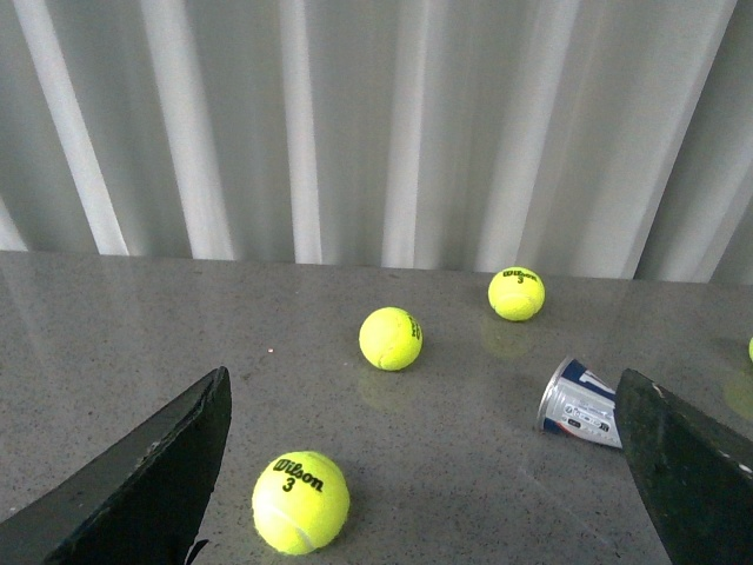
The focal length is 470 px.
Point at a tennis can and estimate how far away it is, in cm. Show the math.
Position in the image: (579, 404)
Edge pixels: (577, 437), (593, 373)
Size in the image = √((593 − 577)² + (437 − 373)²) = 66 px
True size ≈ 5.9 cm
Depth = focal length × true size ÷ size in the image = 470 × 5.9 ÷ 66 = 42.0 cm
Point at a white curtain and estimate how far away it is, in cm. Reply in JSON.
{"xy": [353, 118], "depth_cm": 60.5}
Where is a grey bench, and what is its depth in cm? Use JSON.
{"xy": [141, 318], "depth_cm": 56.7}
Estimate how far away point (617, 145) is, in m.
0.617
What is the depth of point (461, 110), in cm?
59.5
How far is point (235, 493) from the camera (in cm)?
37.3
